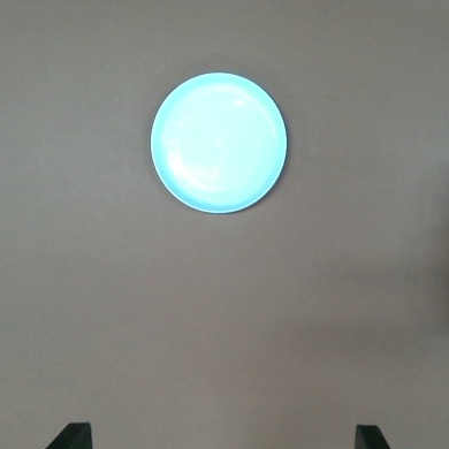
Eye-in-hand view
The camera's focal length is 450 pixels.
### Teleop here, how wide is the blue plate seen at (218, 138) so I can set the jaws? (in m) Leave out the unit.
0.185

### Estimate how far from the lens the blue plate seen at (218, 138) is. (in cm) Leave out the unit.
61.6

